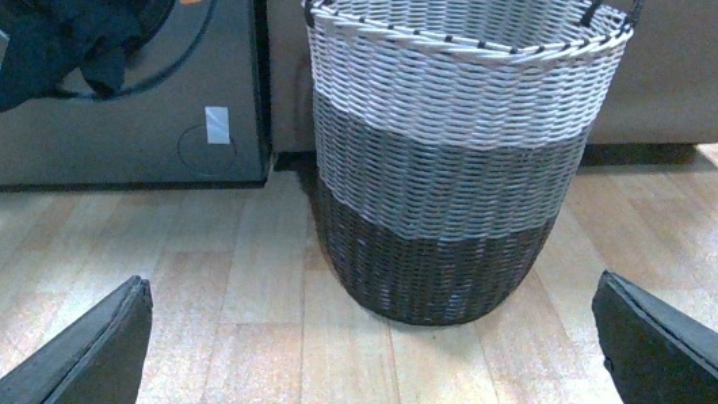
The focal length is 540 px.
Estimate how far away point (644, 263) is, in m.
0.882
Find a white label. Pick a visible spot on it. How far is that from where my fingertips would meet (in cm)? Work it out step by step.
Where the fingertips would meet: pixel (358, 287), depth ≈ 10.0 cm
White label: pixel (214, 113), depth ≈ 96.9 cm
Forward = object depth - fingertip depth = 96.9 - 10.0 = 86.9 cm
Right of the fingertips ≈ -19.0 cm
Down from the fingertips ≈ -11.8 cm
Straight-line distance = sqrt(forward^2 + right^2 + down^2) = sqrt(86.9^2 + (-19.0)^2 + (-11.8)^2) = 89.7 cm
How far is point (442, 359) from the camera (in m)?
0.723
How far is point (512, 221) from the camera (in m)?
0.678
